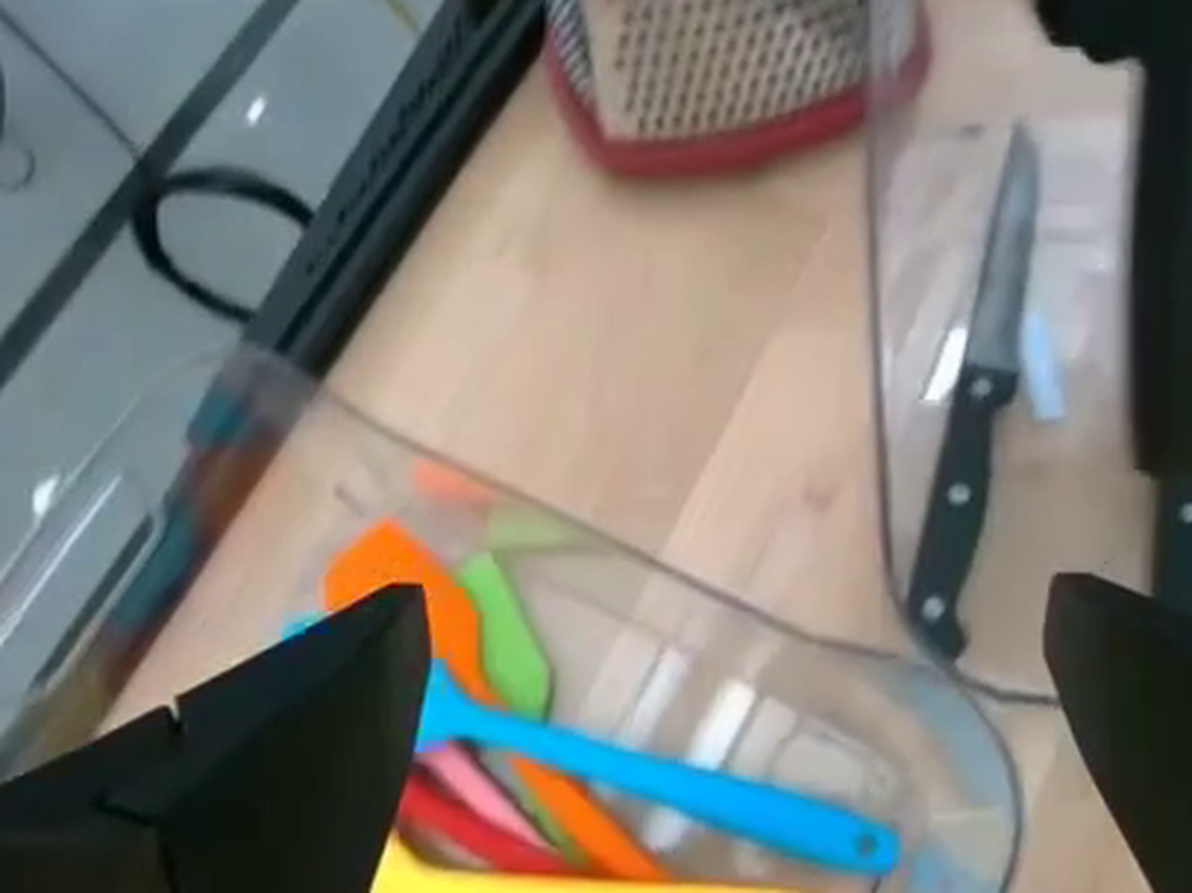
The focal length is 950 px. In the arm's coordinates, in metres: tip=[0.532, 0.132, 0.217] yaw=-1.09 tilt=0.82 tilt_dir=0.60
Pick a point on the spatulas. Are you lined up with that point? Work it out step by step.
Spatulas: at (626, 776)
Where the gripper would land if lowered straight down: (765, 799)
Gap right in the picture ≈ -0.042 m
Gap up in the picture ≈ 0.006 m
Picture right, in the arm's axes = (cos(yaw), sin(yaw)) = (cos(-1.09), sin(-1.09)) = (0.462, -0.887)
Picture up, in the arm's axes = (-sin(yaw), cos(yaw)) = (0.887, 0.462)
Move = gap right × picture right + gap up × picture up = -0.042 × (0.462, -0.887) + 0.006 × (0.887, 0.462) = (-0.014, 0.040) m
Goal = tip + move = (0.532, 0.132) + (-0.014, 0.040) = (0.518, 0.172) m
Distance to move = √((-0.014)² + 0.040²) = 0.042 m
Lined up (within 0.02 m)? 0.042 ≥ 0.02, so no
